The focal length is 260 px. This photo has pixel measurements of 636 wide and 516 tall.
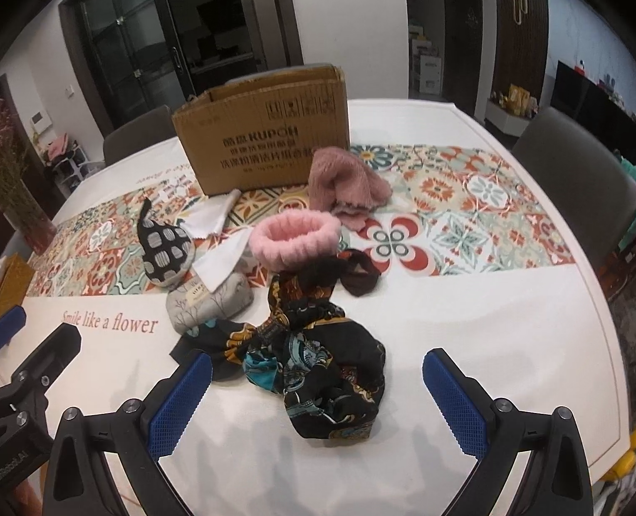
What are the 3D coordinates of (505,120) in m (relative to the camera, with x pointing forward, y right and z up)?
(1.537, 1.610, 1.229)

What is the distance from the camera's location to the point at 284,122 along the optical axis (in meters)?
0.286

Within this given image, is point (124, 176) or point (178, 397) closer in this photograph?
point (178, 397)

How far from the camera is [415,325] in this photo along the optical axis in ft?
0.721

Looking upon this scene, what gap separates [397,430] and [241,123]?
0.369 meters

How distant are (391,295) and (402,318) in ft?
0.087

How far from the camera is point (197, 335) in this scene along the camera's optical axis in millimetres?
215

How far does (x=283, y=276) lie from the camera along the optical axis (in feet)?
0.794

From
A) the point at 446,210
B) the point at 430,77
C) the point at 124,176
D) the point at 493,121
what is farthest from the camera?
the point at 430,77

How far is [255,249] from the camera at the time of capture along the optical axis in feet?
0.781

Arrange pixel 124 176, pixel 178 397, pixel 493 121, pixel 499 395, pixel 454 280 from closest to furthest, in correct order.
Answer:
pixel 178 397 < pixel 499 395 < pixel 454 280 < pixel 124 176 < pixel 493 121

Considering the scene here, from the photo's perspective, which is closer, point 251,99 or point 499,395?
point 499,395

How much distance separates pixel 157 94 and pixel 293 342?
196.1 cm

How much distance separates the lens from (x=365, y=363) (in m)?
0.179

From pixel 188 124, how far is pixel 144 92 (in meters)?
1.704

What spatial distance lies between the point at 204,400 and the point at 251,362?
7.4 centimetres

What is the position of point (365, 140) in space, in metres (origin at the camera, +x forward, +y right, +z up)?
(0.447, 0.090, 0.226)

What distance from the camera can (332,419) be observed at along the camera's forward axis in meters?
0.129

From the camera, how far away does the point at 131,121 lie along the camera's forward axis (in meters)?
0.657

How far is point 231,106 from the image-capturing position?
264mm

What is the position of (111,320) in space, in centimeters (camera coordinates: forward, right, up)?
(26.3, -28.7, -8.0)

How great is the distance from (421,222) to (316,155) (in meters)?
0.151
